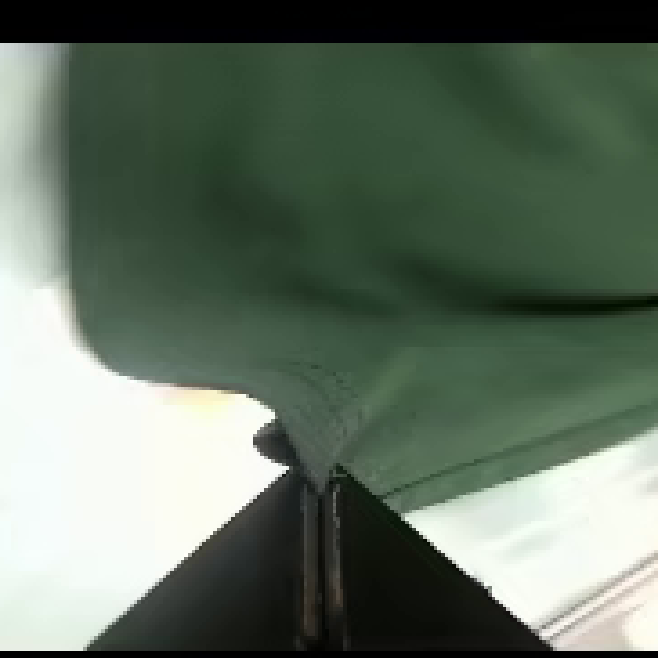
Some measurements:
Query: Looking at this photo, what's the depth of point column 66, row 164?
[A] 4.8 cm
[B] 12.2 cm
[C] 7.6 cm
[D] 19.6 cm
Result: D
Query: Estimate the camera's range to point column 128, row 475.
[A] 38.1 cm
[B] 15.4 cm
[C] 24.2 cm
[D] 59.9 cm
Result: C
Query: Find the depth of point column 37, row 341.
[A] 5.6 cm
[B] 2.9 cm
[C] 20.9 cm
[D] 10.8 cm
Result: C
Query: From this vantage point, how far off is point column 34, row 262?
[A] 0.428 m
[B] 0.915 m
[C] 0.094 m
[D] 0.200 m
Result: D
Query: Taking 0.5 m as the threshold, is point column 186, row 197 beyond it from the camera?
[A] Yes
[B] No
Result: B
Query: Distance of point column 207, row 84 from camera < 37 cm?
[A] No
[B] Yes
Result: B
